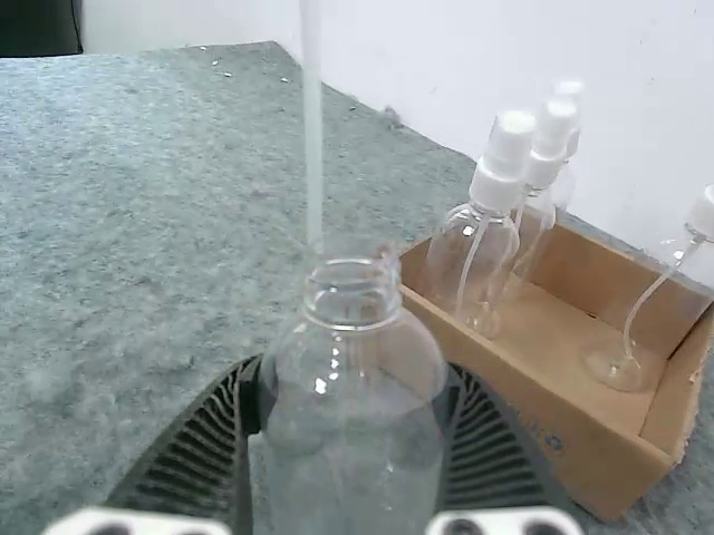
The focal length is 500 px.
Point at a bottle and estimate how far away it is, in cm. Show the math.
Pixel: (350, 440)
Endpoints: (260, 387), (445, 387)
Apparent size = 445 - 260 = 185 px
Real size ≈ 4.2 cm
Distance = focal length · real size / apparent size = 500 · 4.2 / 185 = 11.4 cm
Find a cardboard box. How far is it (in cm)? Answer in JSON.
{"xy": [610, 443], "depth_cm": 22.3}
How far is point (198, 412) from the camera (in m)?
0.10
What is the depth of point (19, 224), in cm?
32.6
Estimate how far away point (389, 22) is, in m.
0.59
